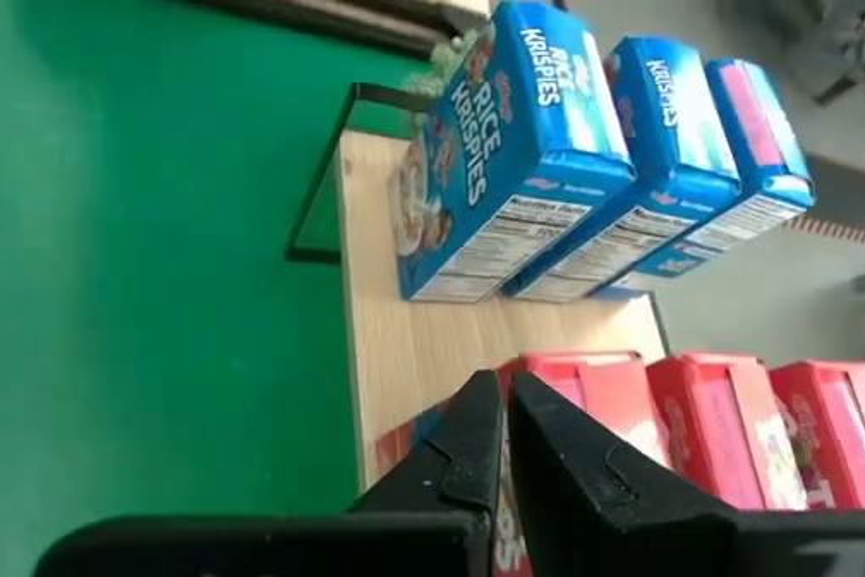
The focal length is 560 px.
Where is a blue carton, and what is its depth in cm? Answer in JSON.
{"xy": [515, 162], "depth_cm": 19.2}
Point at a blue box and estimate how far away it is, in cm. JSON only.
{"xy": [778, 186], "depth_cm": 23.7}
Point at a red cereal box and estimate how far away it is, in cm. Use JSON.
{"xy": [858, 473], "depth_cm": 19.1}
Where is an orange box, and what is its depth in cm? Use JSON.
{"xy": [598, 378], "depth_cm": 15.0}
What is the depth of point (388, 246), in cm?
28.3
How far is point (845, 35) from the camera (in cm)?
297.2
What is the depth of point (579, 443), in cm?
7.4
